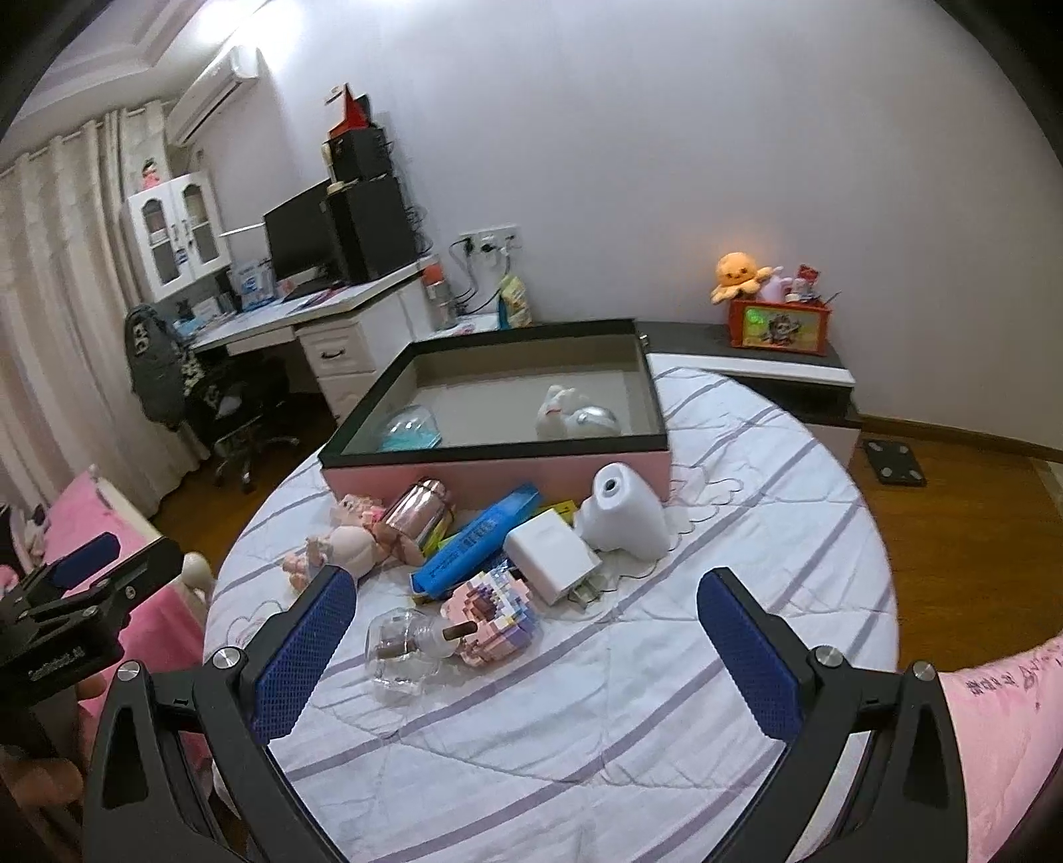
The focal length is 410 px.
Which side of the monitor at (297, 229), left or right from the camera's view, can a gripper come in from sideways with no risk of bumping the white charger?
Left.

To correct an aim that landed on the white charger when the monitor was the target, which way in the image should it move, right or left?
Left.

Would it be incorrect to say the white charger sits farther from the lens than the monitor?
Yes.

If you spun the picture half a turn, which of the monitor or the white charger would sit lower in the frame?
The monitor.

